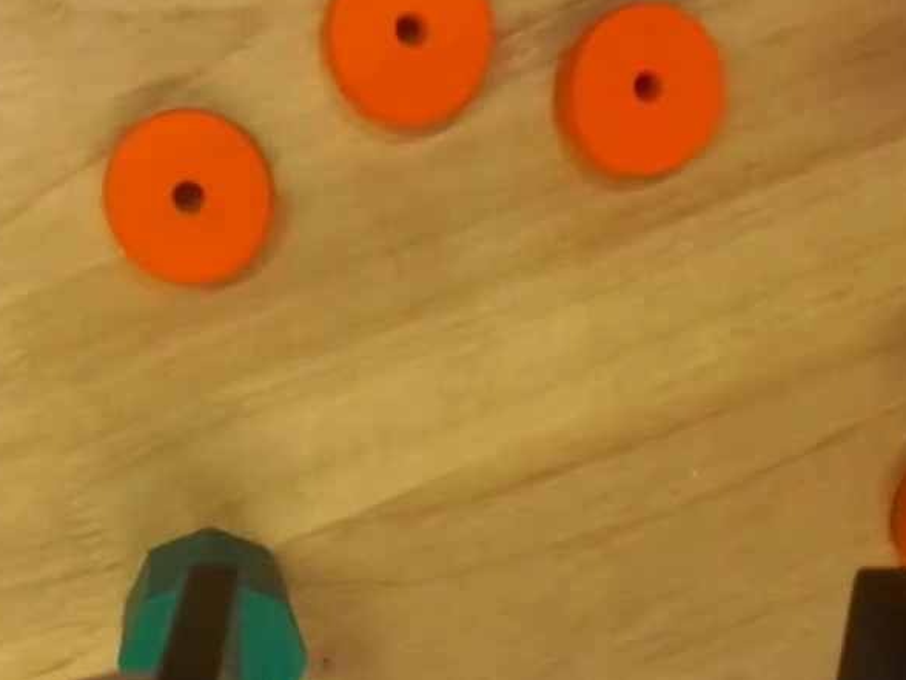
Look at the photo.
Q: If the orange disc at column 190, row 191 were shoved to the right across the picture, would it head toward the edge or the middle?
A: The middle.
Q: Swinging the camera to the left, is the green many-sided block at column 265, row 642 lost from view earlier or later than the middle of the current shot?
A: Later.
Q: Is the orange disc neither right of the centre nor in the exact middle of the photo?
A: Yes.
